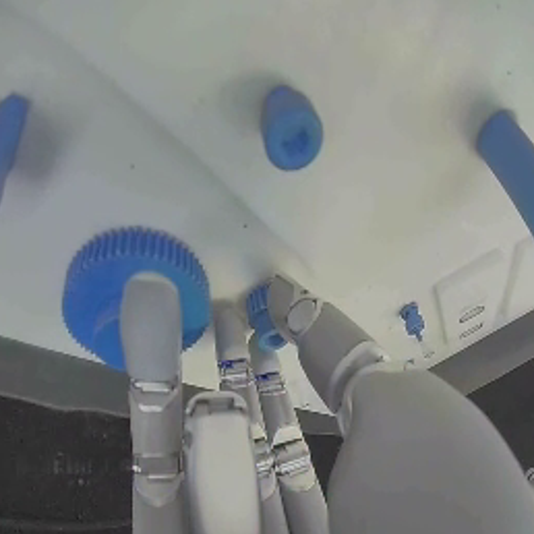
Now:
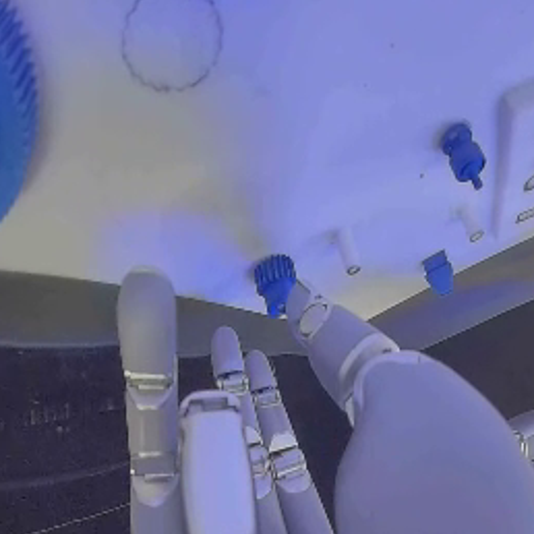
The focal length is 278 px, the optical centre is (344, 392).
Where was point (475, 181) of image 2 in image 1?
[418, 335]
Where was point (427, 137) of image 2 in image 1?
[391, 313]
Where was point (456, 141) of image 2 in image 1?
[408, 313]
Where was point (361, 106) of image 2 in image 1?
[355, 309]
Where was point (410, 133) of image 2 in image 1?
[382, 313]
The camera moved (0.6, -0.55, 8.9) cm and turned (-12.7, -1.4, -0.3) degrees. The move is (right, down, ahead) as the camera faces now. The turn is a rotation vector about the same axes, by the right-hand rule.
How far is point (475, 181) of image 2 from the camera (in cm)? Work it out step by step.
Same point in image 1: (418, 335)
Lens distortion: too large to triangulate
Depth ≈ 9.2 cm
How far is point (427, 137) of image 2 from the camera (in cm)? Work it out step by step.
Same point in image 1: (391, 313)
Lens distortion: too large to triangulate
Depth ≈ 9.0 cm
